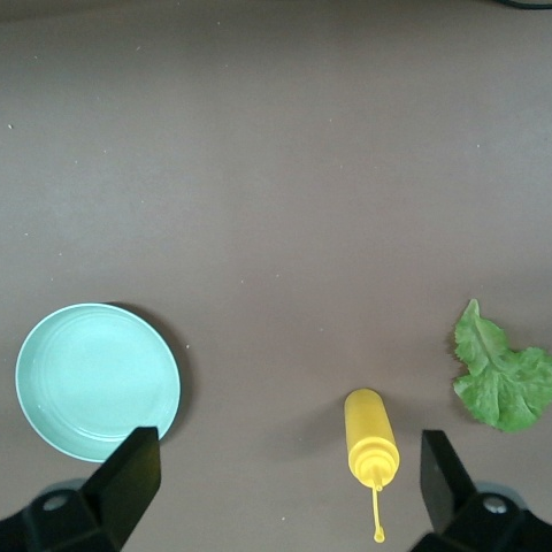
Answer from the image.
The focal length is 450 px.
Seen from the reverse side of a transparent slide of this photo, which side of the green lettuce leaf is the yellow squeeze bottle at pixel (370, 442) on: right or left? Right.
If the green lettuce leaf were moved halfway toward the yellow squeeze bottle at pixel (370, 442), would it then be right of the yellow squeeze bottle at pixel (370, 442) in the camera's view? Yes.
